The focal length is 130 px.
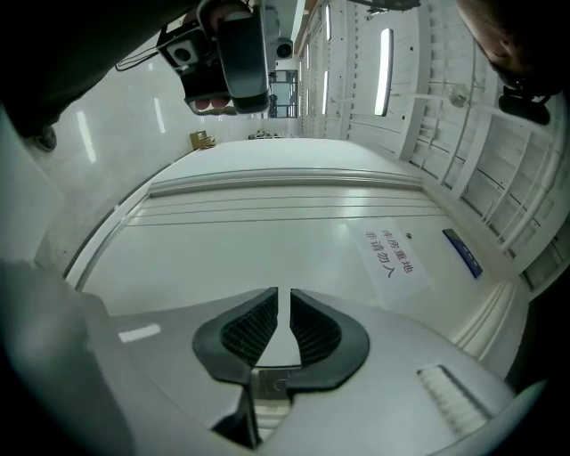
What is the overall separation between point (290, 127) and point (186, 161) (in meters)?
5.222

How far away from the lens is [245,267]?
1.177 feet

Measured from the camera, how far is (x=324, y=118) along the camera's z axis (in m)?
3.478

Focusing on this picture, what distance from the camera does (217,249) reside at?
1.324 ft

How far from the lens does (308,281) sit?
32.8 cm

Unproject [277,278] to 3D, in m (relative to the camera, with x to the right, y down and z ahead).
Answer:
(-0.024, 0.143, 0.336)

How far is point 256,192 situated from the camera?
2.166 feet

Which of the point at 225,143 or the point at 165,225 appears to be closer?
the point at 165,225

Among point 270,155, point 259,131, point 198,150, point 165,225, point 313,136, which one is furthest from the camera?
point 259,131

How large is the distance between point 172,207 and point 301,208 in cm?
67.4

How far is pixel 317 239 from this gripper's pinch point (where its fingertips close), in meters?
0.346

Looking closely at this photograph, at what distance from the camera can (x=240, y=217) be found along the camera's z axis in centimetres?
51.9

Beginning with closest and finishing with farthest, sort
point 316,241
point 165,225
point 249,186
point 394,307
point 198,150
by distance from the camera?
point 394,307 < point 316,241 < point 165,225 < point 249,186 < point 198,150

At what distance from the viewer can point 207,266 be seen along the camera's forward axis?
35.7 cm

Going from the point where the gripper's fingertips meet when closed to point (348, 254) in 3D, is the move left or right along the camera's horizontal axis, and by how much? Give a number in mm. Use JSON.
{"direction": "right", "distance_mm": 198}

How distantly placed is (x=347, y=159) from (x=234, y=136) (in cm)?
331.4

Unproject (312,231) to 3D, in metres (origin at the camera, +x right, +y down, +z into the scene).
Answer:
(0.089, 0.027, 0.462)

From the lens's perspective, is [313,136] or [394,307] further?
[313,136]

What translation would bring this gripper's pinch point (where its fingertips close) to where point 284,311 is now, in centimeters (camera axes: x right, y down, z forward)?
(0.2, 14.6, 16.7)

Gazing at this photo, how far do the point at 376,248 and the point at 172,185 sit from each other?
1.120 m

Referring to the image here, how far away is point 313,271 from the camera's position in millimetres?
350

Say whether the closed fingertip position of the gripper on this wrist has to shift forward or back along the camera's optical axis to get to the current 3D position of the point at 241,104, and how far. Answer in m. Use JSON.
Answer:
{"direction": "back", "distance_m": 0.041}

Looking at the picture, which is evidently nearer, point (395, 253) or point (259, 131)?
point (395, 253)

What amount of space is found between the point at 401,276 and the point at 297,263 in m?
0.319

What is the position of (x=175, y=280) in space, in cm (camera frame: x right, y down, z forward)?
(-32.7, 16.8, 31.5)

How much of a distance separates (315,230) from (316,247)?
0.075 m

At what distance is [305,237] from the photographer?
44.1 centimetres
